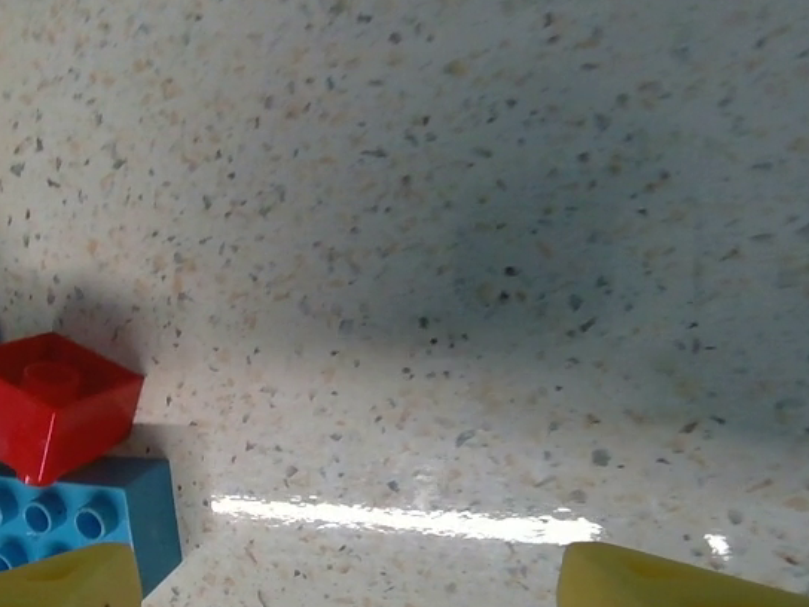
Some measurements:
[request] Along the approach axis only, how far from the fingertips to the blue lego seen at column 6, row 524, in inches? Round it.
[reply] Close to 2 in.
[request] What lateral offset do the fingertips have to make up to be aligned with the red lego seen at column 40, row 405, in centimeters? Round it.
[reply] Should be 7 cm to the left.
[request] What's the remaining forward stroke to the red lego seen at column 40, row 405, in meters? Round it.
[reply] That'd be 0.04 m.
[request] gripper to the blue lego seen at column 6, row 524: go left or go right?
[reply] Left.
